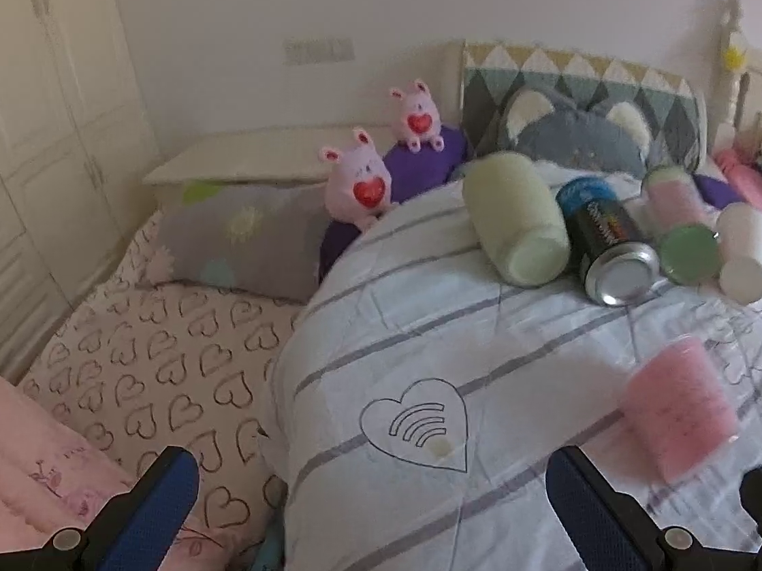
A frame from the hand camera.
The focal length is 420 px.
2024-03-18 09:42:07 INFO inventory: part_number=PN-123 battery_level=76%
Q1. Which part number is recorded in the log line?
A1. PN-123

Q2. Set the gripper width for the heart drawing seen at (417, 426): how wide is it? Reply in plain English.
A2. Around 6.5 cm, I'd say.

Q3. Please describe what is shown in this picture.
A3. The picture shows a bedroom in which several cylindrical containers lie on striped white bedding, with two plush toys, pillows and a patterned headboard behind them and parts of a gripper at the lower edge.

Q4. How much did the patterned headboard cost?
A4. The photo cannot tell.

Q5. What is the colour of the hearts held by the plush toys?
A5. Red

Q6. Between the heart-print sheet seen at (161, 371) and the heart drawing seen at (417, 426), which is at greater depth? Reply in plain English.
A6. Looks like the heart-print sheet.

